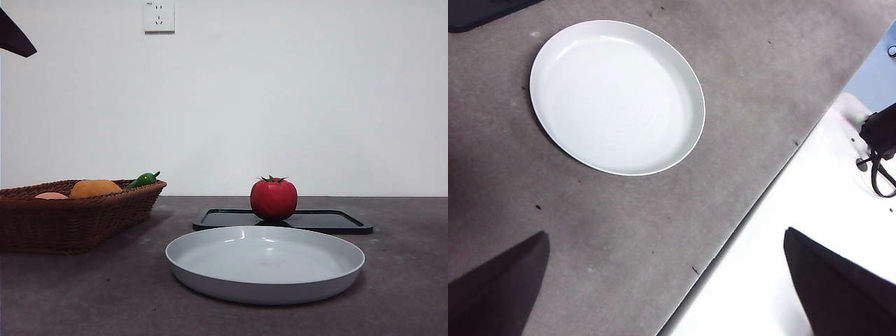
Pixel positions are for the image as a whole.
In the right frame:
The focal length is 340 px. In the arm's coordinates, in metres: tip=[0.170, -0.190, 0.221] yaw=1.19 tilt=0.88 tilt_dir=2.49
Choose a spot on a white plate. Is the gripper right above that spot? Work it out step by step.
White plate: pixel (616, 96)
Spot straight below the gripper: (600, 296)
Error right in the image ≈ -0.002 m
Error up in the image ≈ 0.199 m
Image right, in the arm's axes = (cos(yaw), sin(yaw)) = (cos(1.19), sin(1.19)) = (0.372, 0.928)
Image up, in the arm's axes = (-sin(yaw), cos(yaw)) = (-0.928, 0.372)
Move = error right × image right + error up × image up = -0.002 × (0.372, 0.928) + 0.199 × (-0.928, 0.372) = (-0.185, 0.072) m
New position = tip + move = (0.170, -0.190) + (-0.185, 0.072) = (-0.015, -0.118) m
Length of the move = √((-0.185)² + 0.072²) = 0.199 m
Lined up (within 0.02 m)? 0.199 ≥ 0.02, so no
